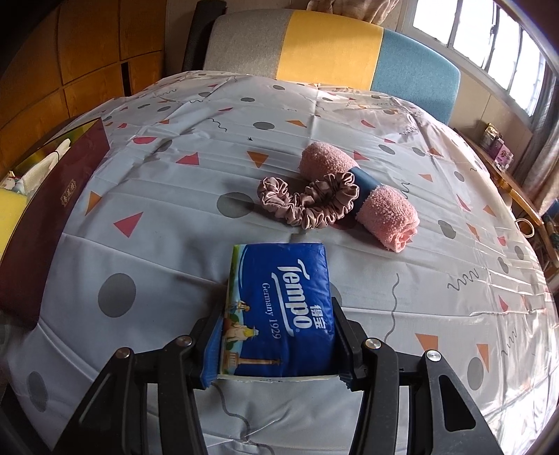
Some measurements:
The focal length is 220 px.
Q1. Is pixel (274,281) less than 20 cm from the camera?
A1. Yes

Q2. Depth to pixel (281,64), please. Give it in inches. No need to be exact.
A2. 25 in

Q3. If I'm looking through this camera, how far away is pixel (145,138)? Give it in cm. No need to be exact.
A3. 23 cm

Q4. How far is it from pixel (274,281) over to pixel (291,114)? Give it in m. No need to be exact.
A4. 0.33 m

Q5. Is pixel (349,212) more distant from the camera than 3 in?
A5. Yes

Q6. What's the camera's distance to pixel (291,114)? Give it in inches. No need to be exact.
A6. 13 in

